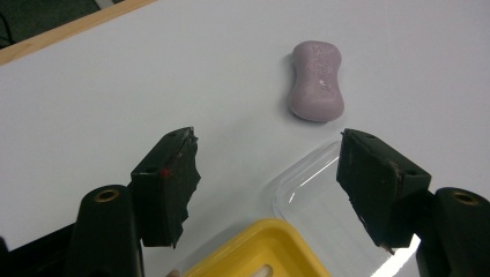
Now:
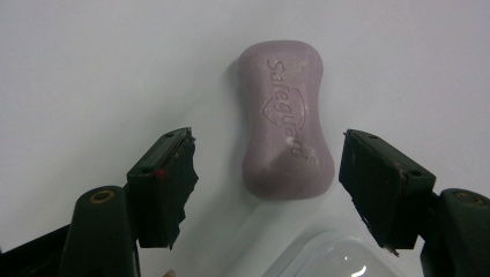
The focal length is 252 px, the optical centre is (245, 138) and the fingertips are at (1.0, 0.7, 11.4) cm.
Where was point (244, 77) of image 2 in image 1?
[296, 56]
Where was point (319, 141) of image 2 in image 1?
[337, 89]
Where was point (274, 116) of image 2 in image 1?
[314, 70]
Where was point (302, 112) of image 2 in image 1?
[329, 71]
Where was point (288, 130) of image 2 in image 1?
[320, 77]
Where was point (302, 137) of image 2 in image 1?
[327, 82]
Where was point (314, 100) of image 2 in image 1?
[336, 69]
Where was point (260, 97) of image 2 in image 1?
[306, 61]
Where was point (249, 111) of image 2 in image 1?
[298, 70]
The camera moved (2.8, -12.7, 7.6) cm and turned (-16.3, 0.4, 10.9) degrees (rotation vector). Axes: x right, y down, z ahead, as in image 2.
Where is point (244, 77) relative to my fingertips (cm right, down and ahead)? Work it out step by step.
Same point in image 1: (296, 56)
Lens distortion: small
Without the rotation = (296, 56) rotated by (16.3, -0.4, -10.9) degrees = (276, -43)
Disparity in y = -43 - 77 = -120 px
Pixels from centre = -43 - 138 = -181 px
Depth = (focal length * move down - pixels from centre * move ahead) / disparity = (252 * (-12.7) - (-181) * 7.6) / (-120) = (-3200.4 - (-1375.6)) / (-120) = -1824.8 / (-120) = 15.2 cm
Right of the camera = (x - centre x) * depth / focal length = (244 - 245) * 15.2 / 252 = -0.1 cm
Down from the camera = (y - centre y) * depth / focal length = (77 - 138) * 15.2 / 252 = -3.7 cm
From the fingertips = (right, down, depth) - fingertips = (-0.1, -3.7, 15.2) - (1.0, 0.7, 11.4) = (-1.1, -4.4, 3.8) cm
Is that point where the fingertips would close? no
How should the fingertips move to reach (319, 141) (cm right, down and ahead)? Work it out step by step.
Same point in image 1: (337, 89)
Lens distortion: small
Without the rotation = (337, 89) rotated by (16.3, -0.4, -10.9) degrees = (326, -11)
Disparity in y = -11 - 141 = -152 px
Pixels from centre = -11 - 138 = -149 px
Depth = (focal length * move down - pixels from centre * move ahead) / disparity = (252 * (-12.7) - (-149) * 7.6) / (-152) = (-3200.4 - (-1132.4)) / (-152) = -2068 / (-152) = 13.6 cm
Right of the camera = (x - centre x) * depth / focal length = (319 - 245) * 13.6 / 252 = 4.0 cm
Down from the camera = (y - centre y) * depth / focal length = (141 - 138) * 13.6 / 252 = 0.2 cm
From the fingertips = (right, down, depth) - fingertips = (4.0, 0.2, 13.6) - (1.0, 0.7, 11.4) = (3.0, -0.5, 2.2) cm
Is that point where the fingertips would close? no
